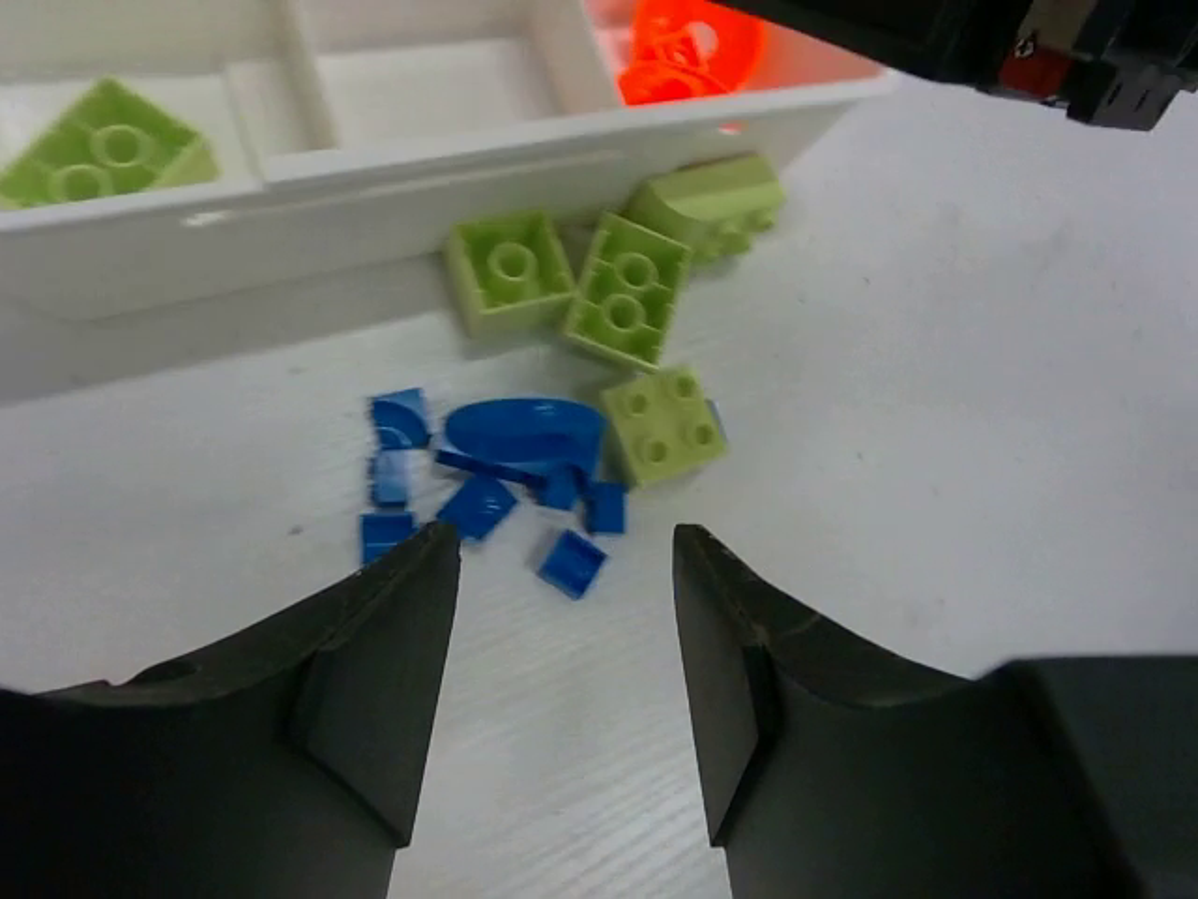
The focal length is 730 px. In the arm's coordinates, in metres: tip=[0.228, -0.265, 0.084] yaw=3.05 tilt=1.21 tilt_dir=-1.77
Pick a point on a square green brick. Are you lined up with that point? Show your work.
Square green brick: pixel (510, 266)
Spot straight below the gripper: (513, 590)
Offset right in the image ≈ -0.007 m
Offset up in the image ≈ 0.100 m
Image right, in the arm's axes = (cos(yaw), sin(yaw)) = (cos(3.05), sin(3.05)) = (-0.996, 0.091)
Image up, in the arm's axes = (-sin(yaw), cos(yaw)) = (-0.091, -0.996)
Move = offset right × image right + offset up × image up = -0.007 × (-0.996, 0.091) + 0.100 × (-0.091, -0.996) = (-0.002, -0.100) m
New position = tip + move = (0.228, -0.265) + (-0.002, -0.100) = (0.226, -0.365) m
Distance to move = √((-0.002)² + (-0.100)²) = 0.100 m
Lined up (within 0.02 m)? 0.100 ≥ 0.02, so no
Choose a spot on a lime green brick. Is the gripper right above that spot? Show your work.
Lime green brick: pixel (714, 206)
Spot straight below the gripper: (513, 590)
Offset right in the image ≈ 0.056 m
Offset up in the image ≈ 0.123 m
Image right, in the arm's axes = (cos(yaw), sin(yaw)) = (cos(3.05), sin(3.05)) = (-0.996, 0.091)
Image up, in the arm's axes = (-sin(yaw), cos(yaw)) = (-0.091, -0.996)
Move = offset right × image right + offset up × image up = 0.056 × (-0.996, 0.091) + 0.123 × (-0.091, -0.996) = (-0.067, -0.117) m
New position = tip + move = (0.228, -0.265) + (-0.067, -0.117) = (0.161, -0.382) m
Distance to move = √((-0.067)² + (-0.117)²) = 0.135 m
Lined up (within 0.02 m)? 0.135 ≥ 0.02, so no
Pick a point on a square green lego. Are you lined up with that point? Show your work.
Square green lego: pixel (667, 431)
Spot straight below the gripper: (513, 590)
Offset right in the image ≈ 0.043 m
Offset up in the image ≈ 0.048 m
Image right, in the arm's axes = (cos(yaw), sin(yaw)) = (cos(3.05), sin(3.05)) = (-0.996, 0.091)
Image up, in the arm's axes = (-sin(yaw), cos(yaw)) = (-0.091, -0.996)
Move = offset right × image right + offset up × image up = 0.043 × (-0.996, 0.091) + 0.048 × (-0.091, -0.996) = (-0.047, -0.044) m
New position = tip + move = (0.228, -0.265) + (-0.047, -0.044) = (0.181, -0.309) m
Distance to move = √((-0.047)² + (-0.044)²) = 0.064 m
Lined up (within 0.02 m)? 0.064 ≥ 0.02, so no
